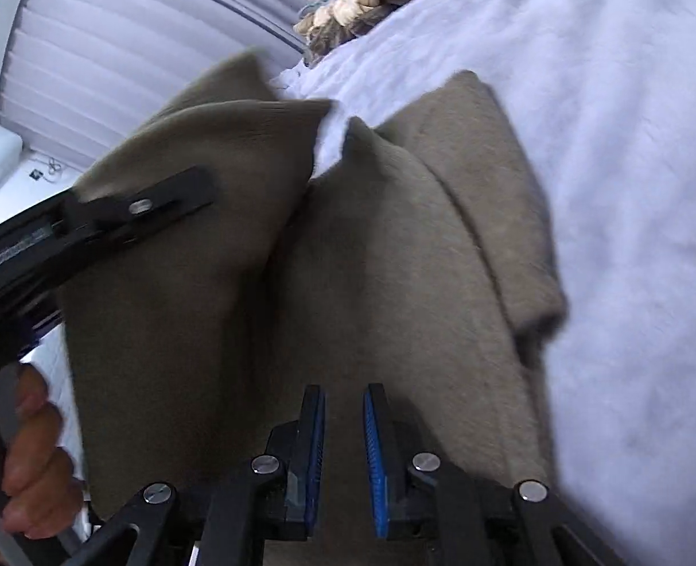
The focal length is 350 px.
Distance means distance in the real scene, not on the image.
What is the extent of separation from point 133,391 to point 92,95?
2.198 meters

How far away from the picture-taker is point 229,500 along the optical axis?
0.062 meters

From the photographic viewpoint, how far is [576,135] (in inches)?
4.63

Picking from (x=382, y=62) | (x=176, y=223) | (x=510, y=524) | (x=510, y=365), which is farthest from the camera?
(x=382, y=62)

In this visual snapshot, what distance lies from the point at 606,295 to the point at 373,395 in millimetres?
82

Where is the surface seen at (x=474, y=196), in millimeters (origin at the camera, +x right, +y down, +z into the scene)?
(55, -39, 145)

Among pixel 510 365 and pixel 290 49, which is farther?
pixel 290 49

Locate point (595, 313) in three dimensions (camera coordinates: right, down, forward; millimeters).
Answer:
(76, 8, 88)

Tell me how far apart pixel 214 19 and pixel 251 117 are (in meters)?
1.694

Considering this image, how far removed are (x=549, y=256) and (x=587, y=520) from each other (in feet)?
0.280

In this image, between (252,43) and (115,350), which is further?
(252,43)

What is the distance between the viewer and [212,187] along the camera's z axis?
135 mm

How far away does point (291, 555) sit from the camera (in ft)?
0.410

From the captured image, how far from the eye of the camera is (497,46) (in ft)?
0.571

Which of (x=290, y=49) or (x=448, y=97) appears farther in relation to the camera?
(x=290, y=49)

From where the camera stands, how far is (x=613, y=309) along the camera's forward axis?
0.274ft

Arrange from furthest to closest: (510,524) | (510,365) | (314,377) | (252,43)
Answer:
1. (252,43)
2. (314,377)
3. (510,365)
4. (510,524)

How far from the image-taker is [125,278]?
0.116 metres

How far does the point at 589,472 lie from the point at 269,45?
1.815 m

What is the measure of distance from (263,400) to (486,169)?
0.158 m

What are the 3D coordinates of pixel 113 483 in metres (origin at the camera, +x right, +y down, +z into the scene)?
(-0.092, 0.077, 0.099)

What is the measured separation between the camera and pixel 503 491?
0.225ft

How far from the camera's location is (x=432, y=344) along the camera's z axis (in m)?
0.128
